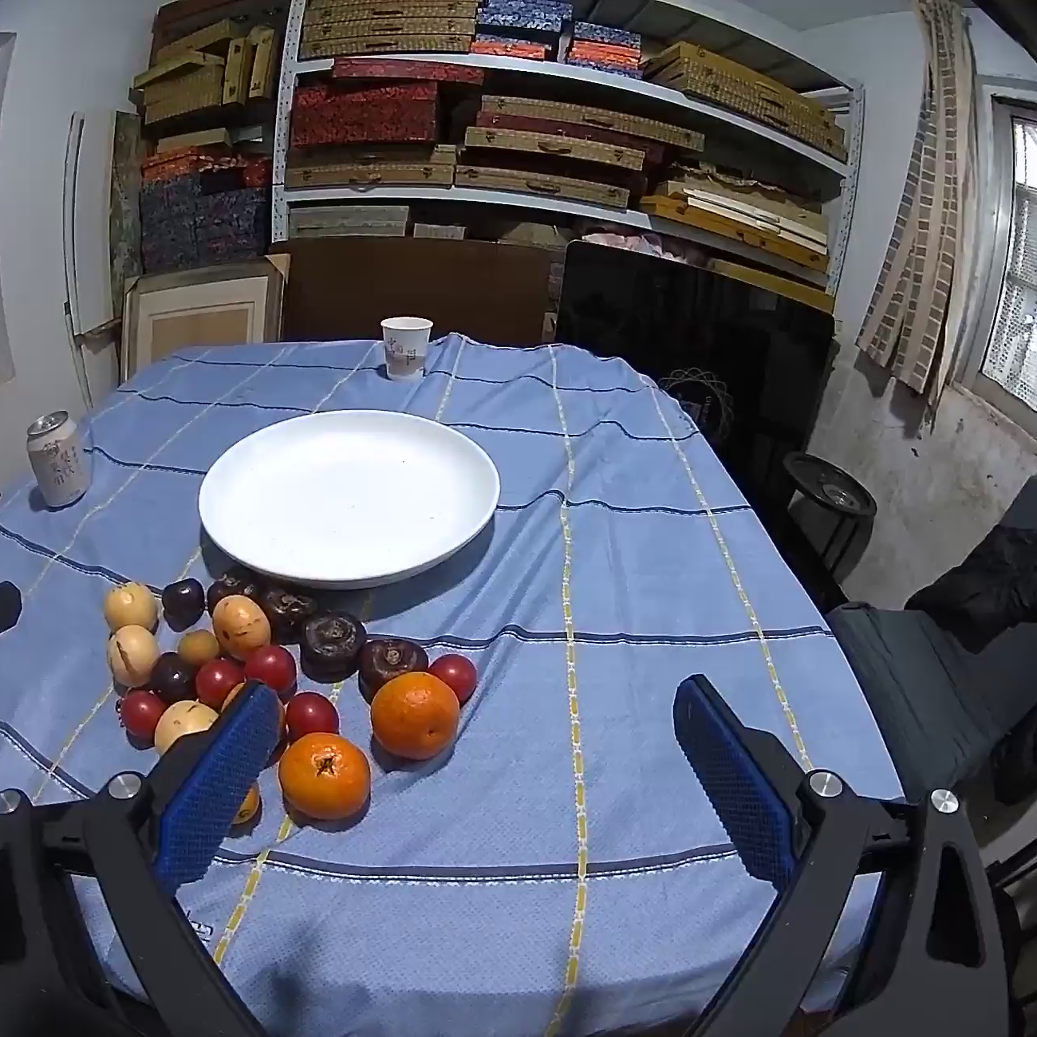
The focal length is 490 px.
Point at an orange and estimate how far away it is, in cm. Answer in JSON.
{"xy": [416, 707], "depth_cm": 23.7}
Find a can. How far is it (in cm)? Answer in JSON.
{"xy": [61, 444], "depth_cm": 35.7}
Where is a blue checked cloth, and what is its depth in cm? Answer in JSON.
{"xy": [491, 898], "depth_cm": 18.8}
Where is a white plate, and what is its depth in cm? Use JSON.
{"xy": [341, 498], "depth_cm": 42.6}
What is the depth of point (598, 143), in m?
1.062
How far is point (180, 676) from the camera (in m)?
0.246
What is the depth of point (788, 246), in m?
1.171
